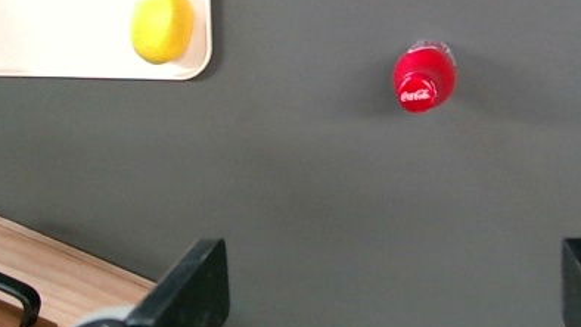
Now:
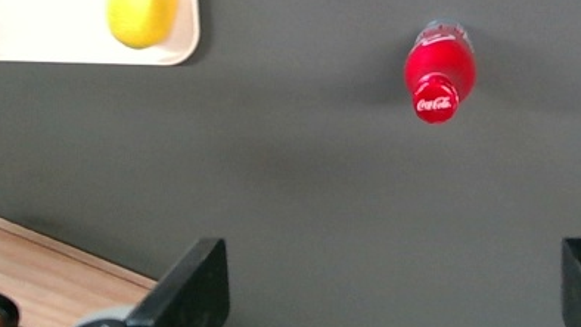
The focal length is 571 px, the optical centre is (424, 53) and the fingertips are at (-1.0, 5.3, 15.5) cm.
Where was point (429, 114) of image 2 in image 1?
[411, 104]
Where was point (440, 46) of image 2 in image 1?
[423, 53]
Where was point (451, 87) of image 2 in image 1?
[431, 82]
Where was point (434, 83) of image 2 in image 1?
[415, 78]
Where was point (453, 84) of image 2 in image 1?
[432, 80]
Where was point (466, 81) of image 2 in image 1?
[446, 82]
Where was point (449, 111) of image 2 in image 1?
[428, 102]
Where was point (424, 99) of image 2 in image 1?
[407, 91]
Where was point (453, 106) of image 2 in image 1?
[432, 98]
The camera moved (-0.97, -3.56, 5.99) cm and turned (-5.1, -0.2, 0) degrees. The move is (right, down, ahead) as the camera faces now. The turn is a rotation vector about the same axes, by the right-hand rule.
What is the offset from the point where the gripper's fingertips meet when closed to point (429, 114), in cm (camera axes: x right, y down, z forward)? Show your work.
In image 1: (411, 104)
Lens distortion: small
Without the rotation = (411, 104) rotated by (5.1, 0.2, 0) degrees = (413, 53)
Shift in y = 53 - 114 = -61 px
Pixels from centre = 53 - 53 = 0 px
Depth = (focal length · move down - pixels from centre · move ahead) / shift = (571 · (-3.56) - 0 · 5.99) / (-61) = (-2032.76 - 0) / (-61) = -2032.76 / (-61) = 33.3 cm
Right of the camera = (x - centre x) · depth / focal length = (429 - 424) · 33.3 / 571 = 0.3 cm
Down from the camera = (y - centre y) · depth / focal length = (114 - 53) · 33.3 / 571 = 3.6 cm
From the fingertips = (right, down, depth) - fingertips = (0.3, 3.6, 33.3) - (-1.0, 5.3, 15.5) = (1.3, -1.7, 17.8) cm
If I closed now, would that point be between the fingertips? no
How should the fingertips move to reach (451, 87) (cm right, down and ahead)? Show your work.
In image 1: (431, 82)
Lens distortion: small
Without the rotation = (431, 82) rotated by (5.1, 0.2, 0) degrees = (433, 31)
Shift in y = 31 - 87 = -56 px
Pixels from centre = 31 - 53 = -22 px
Depth = (focal length · move down - pixels from centre · move ahead) / shift = (571 · (-3.56) - (-22) · 5.99) / (-56) = (-2032.76 - (-131.78)) / (-56) = -1900.98 / (-56) = 33.9 cm
Right of the camera = (x - centre x) · depth / focal length = (451 - 424) · 33.9 / 571 = 1.6 cm
Down from the camera = (y - centre y) · depth / focal length = (87 - 53) · 33.9 / 571 = 2.0 cm
From the fingertips = (right, down, depth) - fingertips = (1.6, 2.0, 33.9) - (-1.0, 5.3, 15.5) = (2.6, -3.3, 18.4) cm
If I closed now, would that point be between the fingertips? no
